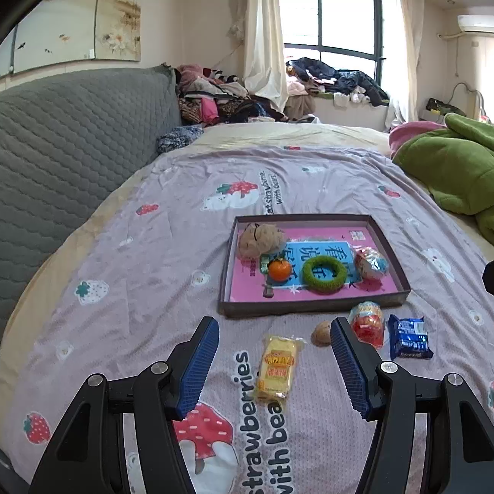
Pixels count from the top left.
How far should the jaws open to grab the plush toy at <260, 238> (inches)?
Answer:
2.3 inches
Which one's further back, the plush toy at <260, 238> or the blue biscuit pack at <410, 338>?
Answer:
The plush toy
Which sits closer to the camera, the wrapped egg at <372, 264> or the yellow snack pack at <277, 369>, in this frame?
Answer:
The yellow snack pack
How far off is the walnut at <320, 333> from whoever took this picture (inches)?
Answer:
11.5 inches
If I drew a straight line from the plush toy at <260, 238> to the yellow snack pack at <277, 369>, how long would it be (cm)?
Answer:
23.1 centimeters
